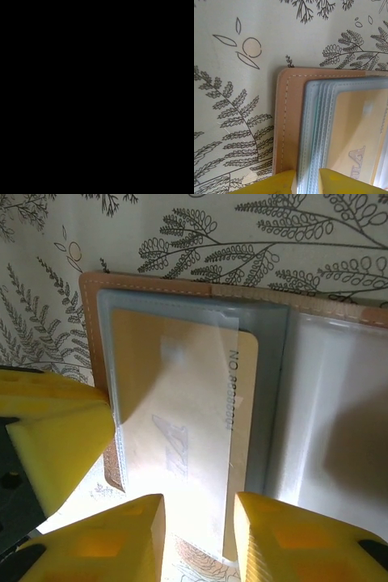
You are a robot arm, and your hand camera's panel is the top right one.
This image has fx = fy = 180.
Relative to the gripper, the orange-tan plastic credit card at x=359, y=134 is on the right.
